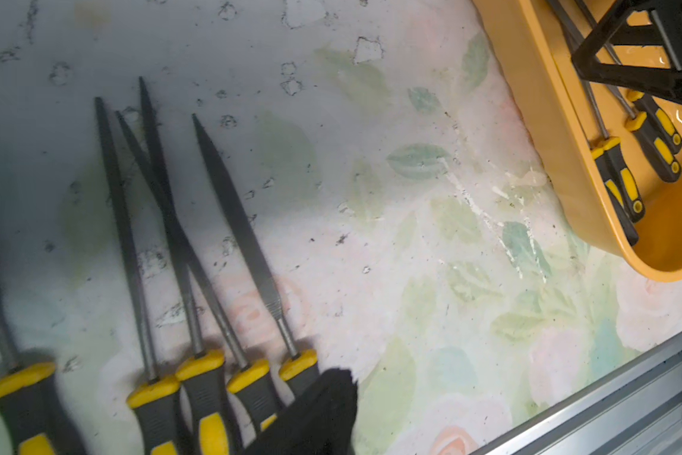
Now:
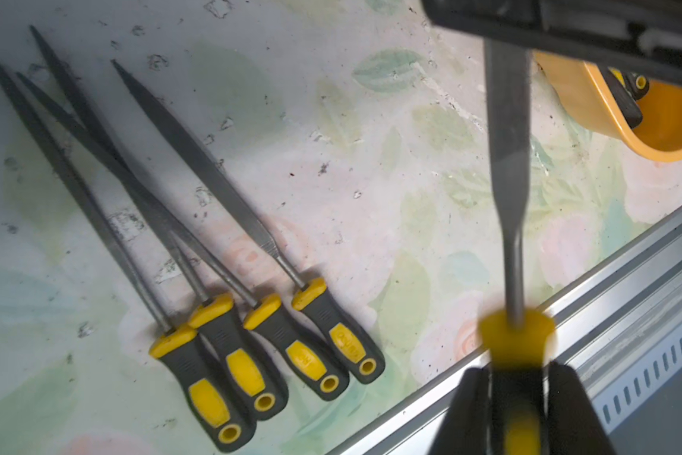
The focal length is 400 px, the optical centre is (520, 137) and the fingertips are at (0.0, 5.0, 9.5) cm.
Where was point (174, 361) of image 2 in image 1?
[147, 415]
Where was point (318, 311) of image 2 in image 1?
[303, 386]
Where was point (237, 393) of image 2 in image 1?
out of view
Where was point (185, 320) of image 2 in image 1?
[173, 370]
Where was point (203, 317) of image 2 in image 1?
[191, 370]
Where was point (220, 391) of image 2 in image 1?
out of view
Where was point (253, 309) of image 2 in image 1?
[240, 371]
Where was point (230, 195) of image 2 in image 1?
[252, 250]
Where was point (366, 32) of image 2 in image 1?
[406, 125]
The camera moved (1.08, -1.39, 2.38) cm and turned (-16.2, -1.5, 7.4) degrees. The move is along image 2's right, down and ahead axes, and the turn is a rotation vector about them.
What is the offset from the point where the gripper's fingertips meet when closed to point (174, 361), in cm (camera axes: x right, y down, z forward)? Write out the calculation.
In image 1: (147, 415)
Lens distortion: small, but non-square pixels can throw off triangulation
Depth by eye ~ 17.0 cm
Right of the camera ~ -14.7 cm
Down from the camera ~ 8.9 cm
Offset = (right, down, depth) - fingertips = (-14.7, 8.9, 17.0) - (0.0, 5.0, 9.5) = (-14.7, 3.9, 7.5) cm
Between the fingers? no
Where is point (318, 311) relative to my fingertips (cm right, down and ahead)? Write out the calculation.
In image 1: (303, 386)
Lens distortion: small, but non-square pixels can throw off triangulation
Depth by eye ~ 19.4 cm
Right of the camera ~ -9.8 cm
Down from the camera ~ 7.9 cm
Offset = (right, down, depth) - fingertips = (-9.8, 7.9, 19.4) - (0.0, 5.0, 9.5) = (-9.8, 2.9, 9.9) cm
Between the fingers? no
